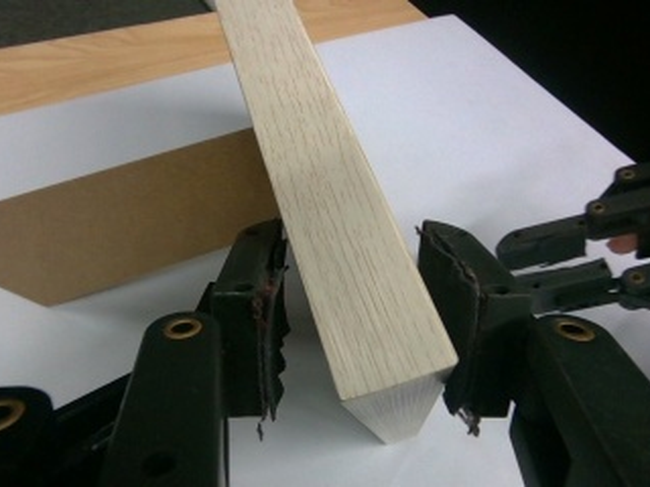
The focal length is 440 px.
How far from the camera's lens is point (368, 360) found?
0.239 ft

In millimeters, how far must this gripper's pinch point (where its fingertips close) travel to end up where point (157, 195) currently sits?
156

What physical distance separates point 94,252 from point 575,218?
0.243 metres

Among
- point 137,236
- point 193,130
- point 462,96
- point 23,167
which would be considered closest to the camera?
point 137,236

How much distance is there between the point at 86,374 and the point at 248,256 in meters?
0.183

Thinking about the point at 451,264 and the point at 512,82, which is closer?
the point at 451,264

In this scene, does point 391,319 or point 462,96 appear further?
point 462,96

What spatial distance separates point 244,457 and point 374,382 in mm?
178

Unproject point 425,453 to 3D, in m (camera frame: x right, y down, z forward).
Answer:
(0.055, 0.116, 0.244)

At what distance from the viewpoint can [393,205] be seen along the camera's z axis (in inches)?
13.38

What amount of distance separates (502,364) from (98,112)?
1.094 ft

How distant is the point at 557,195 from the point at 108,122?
37.9cm

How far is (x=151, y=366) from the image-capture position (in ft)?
0.202

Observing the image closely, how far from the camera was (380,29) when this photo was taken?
0.485 metres

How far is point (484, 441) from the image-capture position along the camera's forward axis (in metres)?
0.256

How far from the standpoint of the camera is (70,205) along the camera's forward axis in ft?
0.738

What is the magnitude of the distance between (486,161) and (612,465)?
1.260ft

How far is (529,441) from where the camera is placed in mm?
68

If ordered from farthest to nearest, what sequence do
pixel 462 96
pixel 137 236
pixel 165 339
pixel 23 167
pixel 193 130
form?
1. pixel 462 96
2. pixel 193 130
3. pixel 23 167
4. pixel 137 236
5. pixel 165 339

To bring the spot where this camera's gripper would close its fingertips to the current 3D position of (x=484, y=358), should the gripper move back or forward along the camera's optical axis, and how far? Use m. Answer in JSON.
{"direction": "back", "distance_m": 0.036}

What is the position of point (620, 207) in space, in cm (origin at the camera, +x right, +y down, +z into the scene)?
(13.0, -1.6, 19.7)

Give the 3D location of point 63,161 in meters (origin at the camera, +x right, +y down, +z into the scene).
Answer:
(-0.174, -0.055, 0.287)

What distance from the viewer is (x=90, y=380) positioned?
0.723 ft

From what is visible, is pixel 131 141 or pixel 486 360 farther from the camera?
pixel 131 141

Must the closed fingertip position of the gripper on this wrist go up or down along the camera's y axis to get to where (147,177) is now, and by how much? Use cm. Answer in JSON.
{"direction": "up", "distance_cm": 3.7}

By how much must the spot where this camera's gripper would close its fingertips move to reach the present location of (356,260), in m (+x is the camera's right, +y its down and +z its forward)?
(0.000, 0.001, -0.030)

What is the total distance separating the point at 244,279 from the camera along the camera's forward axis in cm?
7.9
